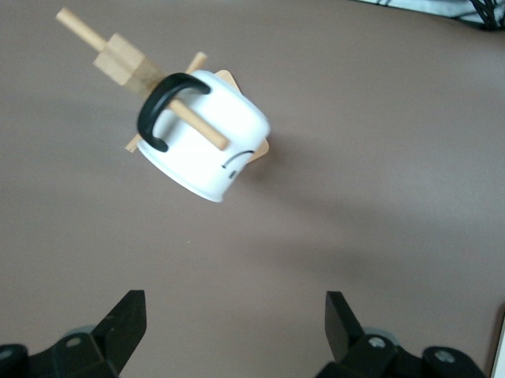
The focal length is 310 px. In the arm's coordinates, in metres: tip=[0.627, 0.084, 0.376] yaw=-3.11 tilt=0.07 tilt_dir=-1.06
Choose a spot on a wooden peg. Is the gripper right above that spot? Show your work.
Wooden peg: at (193, 118)
Spot straight below the gripper: (257, 222)
Gap right in the picture ≈ -0.032 m
Gap up in the picture ≈ 0.113 m
Picture right, in the arm's axes = (cos(yaw), sin(yaw)) = (cos(-3.11), sin(-3.11)) = (-1.000, -0.032)
Picture up, in the arm's axes = (-sin(yaw), cos(yaw)) = (0.032, -1.000)
Move = gap right × picture right + gap up × picture up = -0.032 × (-1.000, -0.032) + 0.113 × (0.032, -1.000) = (0.036, -0.112) m
New position = tip + move = (0.627, 0.084) + (0.036, -0.112) = (0.663, -0.028) m
Distance to move = √(0.036² + (-0.112)²) = 0.118 m
Lined up (within 0.02 m)? 0.118 ≥ 0.02, so no
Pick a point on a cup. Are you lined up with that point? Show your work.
Cup: at (188, 156)
Spot straight below the gripper: (257, 222)
Gap right in the picture ≈ -0.045 m
Gap up in the picture ≈ 0.090 m
Picture right, in the arm's axes = (cos(yaw), sin(yaw)) = (cos(-3.11), sin(-3.11)) = (-1.000, -0.032)
Picture up, in the arm's axes = (-sin(yaw), cos(yaw)) = (0.032, -1.000)
Move = gap right × picture right + gap up × picture up = -0.045 × (-1.000, -0.032) + 0.090 × (0.032, -1.000) = (0.048, -0.089) m
New position = tip + move = (0.627, 0.084) + (0.048, -0.089) = (0.675, -0.005) m
Distance to move = √(0.048² + (-0.089)²) = 0.101 m
Lined up (within 0.02 m)? 0.101 ≥ 0.02, so no
